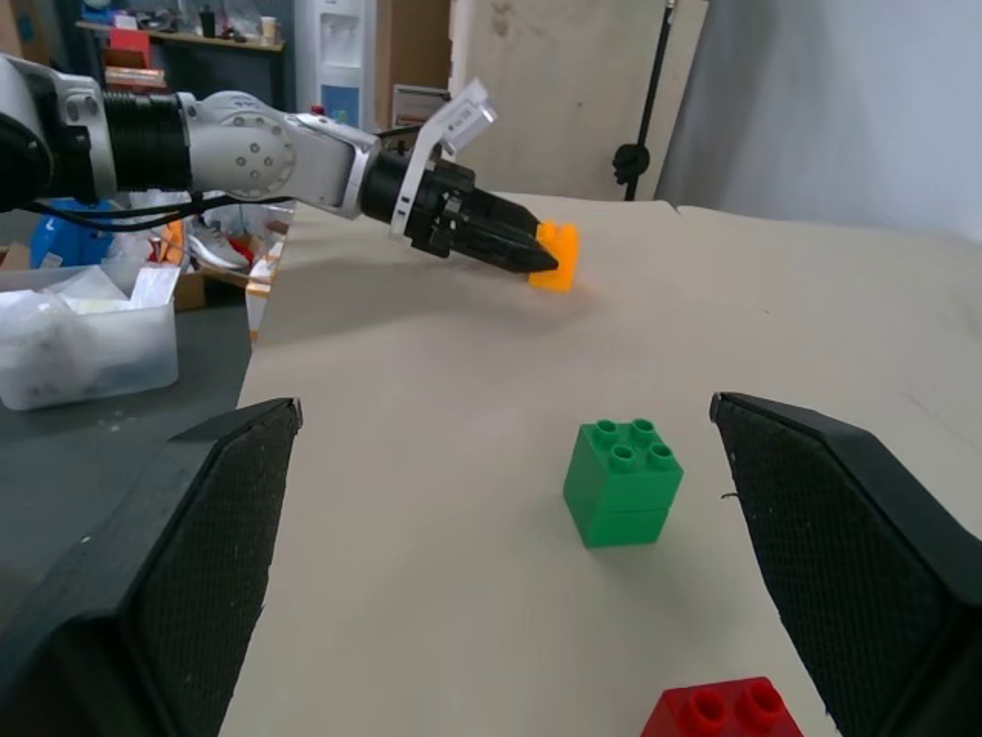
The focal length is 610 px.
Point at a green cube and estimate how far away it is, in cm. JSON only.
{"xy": [622, 481], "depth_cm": 22.2}
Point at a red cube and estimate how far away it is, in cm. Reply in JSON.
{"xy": [723, 710], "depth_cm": 13.8}
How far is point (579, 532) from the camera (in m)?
0.248
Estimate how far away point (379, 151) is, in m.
0.416
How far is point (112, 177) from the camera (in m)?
0.340
